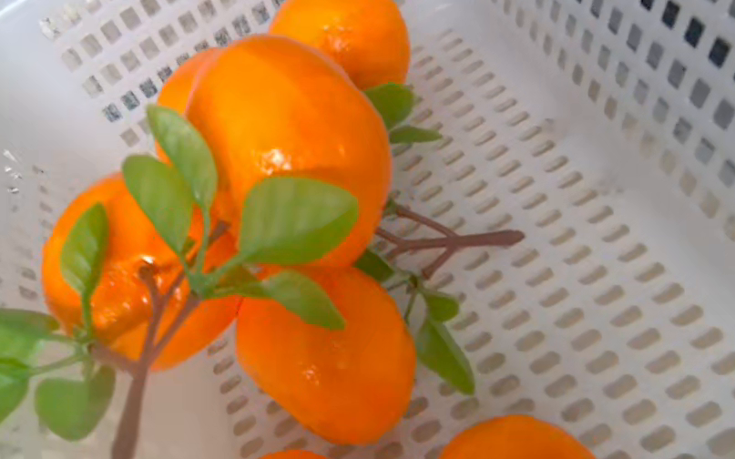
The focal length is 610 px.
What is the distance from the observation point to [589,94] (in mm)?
255

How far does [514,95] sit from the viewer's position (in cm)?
28.6

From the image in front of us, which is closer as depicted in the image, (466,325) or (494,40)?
(466,325)

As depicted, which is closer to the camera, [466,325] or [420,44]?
[466,325]

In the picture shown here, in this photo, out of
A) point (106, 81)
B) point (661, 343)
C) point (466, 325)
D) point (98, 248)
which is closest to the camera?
point (98, 248)

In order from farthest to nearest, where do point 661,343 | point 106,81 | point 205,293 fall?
1. point 106,81
2. point 661,343
3. point 205,293

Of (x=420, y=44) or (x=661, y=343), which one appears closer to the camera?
(x=661, y=343)

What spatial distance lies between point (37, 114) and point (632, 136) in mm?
246

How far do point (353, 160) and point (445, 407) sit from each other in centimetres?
10.7

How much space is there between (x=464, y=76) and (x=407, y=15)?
0.149 ft

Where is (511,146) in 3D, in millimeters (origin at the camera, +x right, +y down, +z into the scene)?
(60, -31, 271)

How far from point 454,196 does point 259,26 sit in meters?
0.120

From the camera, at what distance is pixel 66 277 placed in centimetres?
16.5

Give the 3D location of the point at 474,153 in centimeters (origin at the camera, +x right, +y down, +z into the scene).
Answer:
(4.5, -2.9, 27.4)

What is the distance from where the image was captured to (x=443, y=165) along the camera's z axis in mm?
278

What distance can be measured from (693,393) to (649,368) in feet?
0.048

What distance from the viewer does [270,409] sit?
0.237 metres

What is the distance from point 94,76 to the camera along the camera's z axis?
28.1 cm

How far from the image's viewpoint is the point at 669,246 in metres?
0.230

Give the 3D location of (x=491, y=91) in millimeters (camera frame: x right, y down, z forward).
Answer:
(54, -56, 291)

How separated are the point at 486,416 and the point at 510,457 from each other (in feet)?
0.159

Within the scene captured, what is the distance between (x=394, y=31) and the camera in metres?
0.250

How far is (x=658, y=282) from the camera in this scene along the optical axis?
0.735 feet
